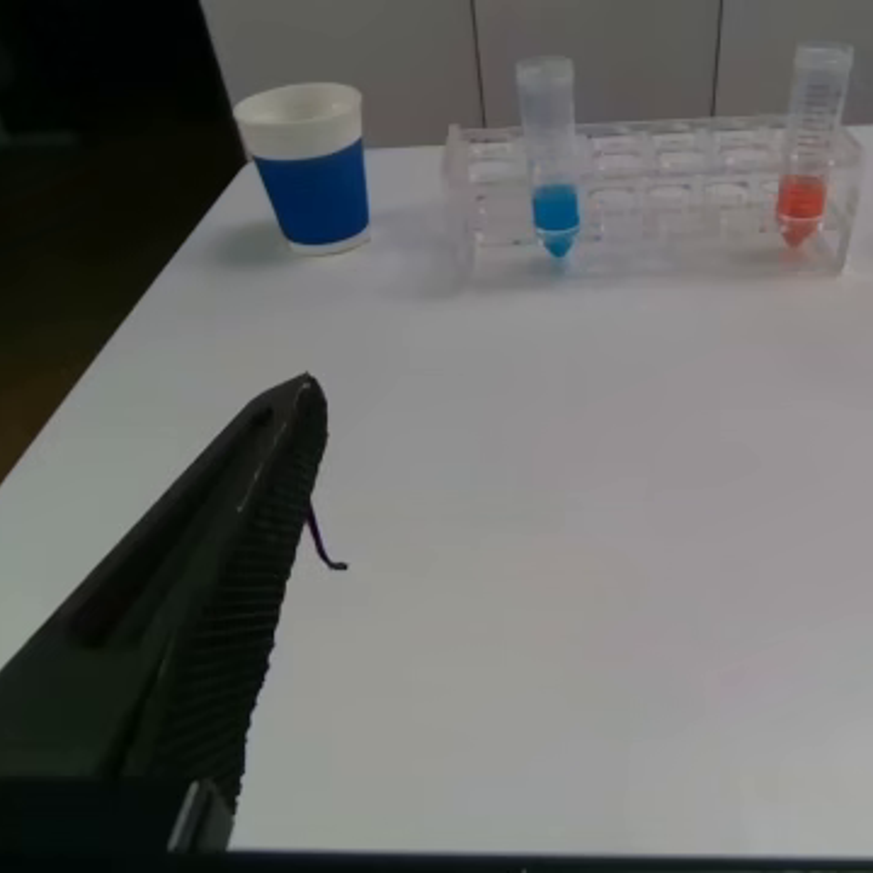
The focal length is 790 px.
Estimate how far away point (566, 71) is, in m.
0.432
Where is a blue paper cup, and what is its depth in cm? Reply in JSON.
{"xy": [299, 120], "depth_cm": 45.9}
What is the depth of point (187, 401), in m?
0.408
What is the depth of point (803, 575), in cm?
30.6
